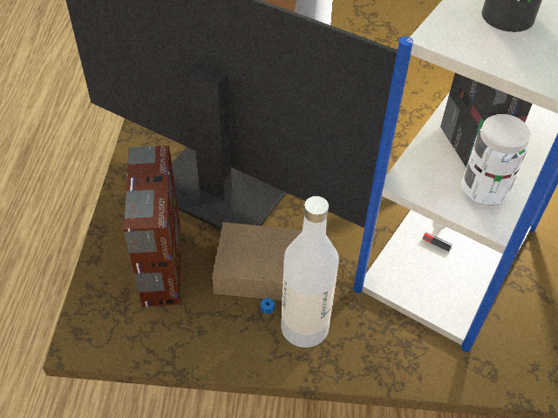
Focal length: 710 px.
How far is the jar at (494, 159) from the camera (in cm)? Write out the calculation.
Actual size ≈ 12.3 cm
Edge pixels: (478, 202), (512, 116)
Apparent size = √((512 − 478)² + (202 − 116)²) = 92 px
Depth = focal length × actual size ÷ apparent size = 710 × 12.3 ÷ 92 = 94.9 cm
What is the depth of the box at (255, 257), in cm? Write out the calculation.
Actual size ≈ 12.0 cm
Edge pixels: (252, 297), (259, 225)
Apparent size = √((259 − 252)² + (297 − 225)²) = 72 px
Depth = focal length × actual size ÷ apparent size = 710 × 12.0 ÷ 72 = 118.3 cm
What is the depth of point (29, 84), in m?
2.87
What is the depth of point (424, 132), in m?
1.04
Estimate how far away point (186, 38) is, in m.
1.07
